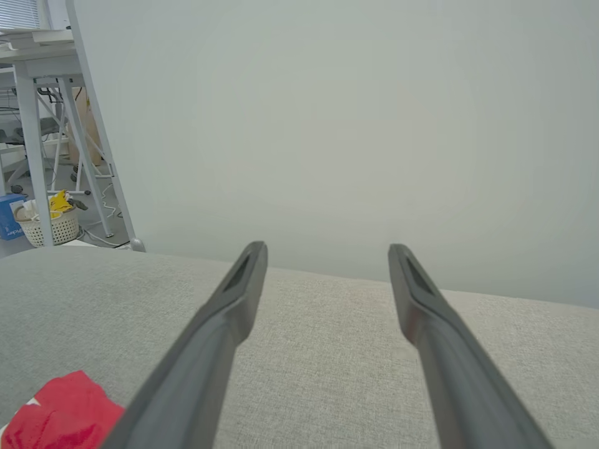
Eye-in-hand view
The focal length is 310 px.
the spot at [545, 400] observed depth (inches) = 10
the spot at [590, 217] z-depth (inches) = 19
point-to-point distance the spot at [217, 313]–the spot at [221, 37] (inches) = 25
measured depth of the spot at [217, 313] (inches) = 3
